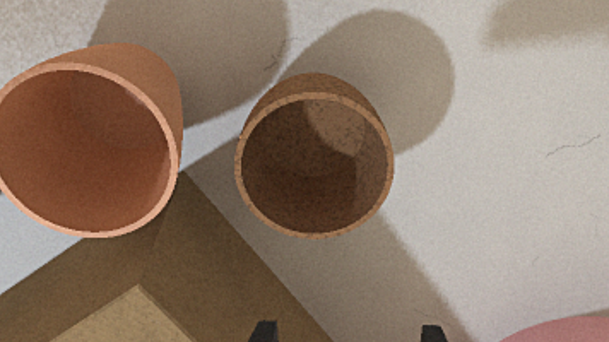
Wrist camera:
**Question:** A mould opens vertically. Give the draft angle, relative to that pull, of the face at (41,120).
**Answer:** 9°

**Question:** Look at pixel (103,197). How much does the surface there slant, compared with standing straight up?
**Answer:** 7°

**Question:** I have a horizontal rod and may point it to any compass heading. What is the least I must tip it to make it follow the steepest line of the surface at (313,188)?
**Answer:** 78°

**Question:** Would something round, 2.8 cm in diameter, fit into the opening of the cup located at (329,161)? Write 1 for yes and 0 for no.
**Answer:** 1

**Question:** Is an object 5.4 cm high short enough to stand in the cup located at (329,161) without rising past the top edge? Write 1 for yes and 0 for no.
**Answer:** 0

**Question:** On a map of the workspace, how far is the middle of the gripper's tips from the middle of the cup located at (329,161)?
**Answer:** 1.1 cm

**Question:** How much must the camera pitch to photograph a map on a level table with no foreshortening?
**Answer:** 24°

